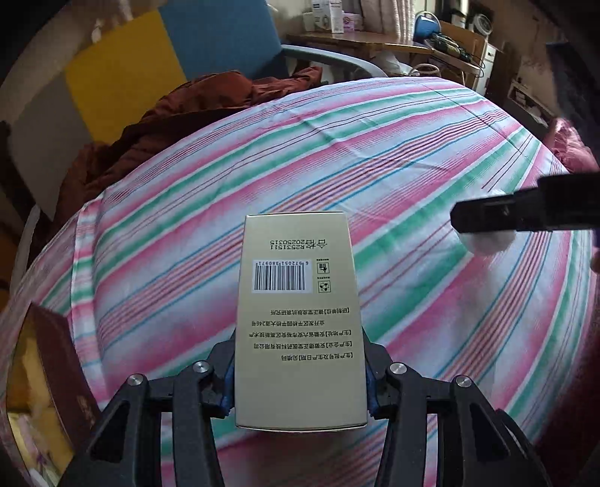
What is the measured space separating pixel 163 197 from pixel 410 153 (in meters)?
0.281

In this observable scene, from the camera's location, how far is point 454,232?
0.549 feet

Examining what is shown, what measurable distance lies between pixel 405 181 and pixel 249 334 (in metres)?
0.198

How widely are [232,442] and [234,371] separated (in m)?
0.077

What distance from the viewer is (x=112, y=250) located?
19.1 cm

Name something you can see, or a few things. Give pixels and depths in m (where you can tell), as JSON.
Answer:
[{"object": "dark red book", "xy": [64, 356]}, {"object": "striped bed sheet", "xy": [394, 157], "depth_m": 0.215}, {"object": "rust-brown garment", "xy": [169, 124], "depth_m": 0.311}, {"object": "cream box", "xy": [300, 322], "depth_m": 0.091}]

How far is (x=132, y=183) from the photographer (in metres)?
0.242

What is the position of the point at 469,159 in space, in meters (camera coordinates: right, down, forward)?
(0.218, -0.132, 0.212)

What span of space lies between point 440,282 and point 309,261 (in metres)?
0.112

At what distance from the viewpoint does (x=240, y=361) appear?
8.4 cm

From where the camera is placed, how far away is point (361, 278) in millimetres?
158

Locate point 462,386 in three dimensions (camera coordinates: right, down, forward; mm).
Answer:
(62, 46, 61)

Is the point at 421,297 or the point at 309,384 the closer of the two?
the point at 309,384

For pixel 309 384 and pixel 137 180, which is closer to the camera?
pixel 309 384

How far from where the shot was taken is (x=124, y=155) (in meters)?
0.299

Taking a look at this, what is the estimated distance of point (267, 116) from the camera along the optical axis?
0.896 ft

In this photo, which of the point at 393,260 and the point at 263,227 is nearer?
the point at 263,227

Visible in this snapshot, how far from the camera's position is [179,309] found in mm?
156
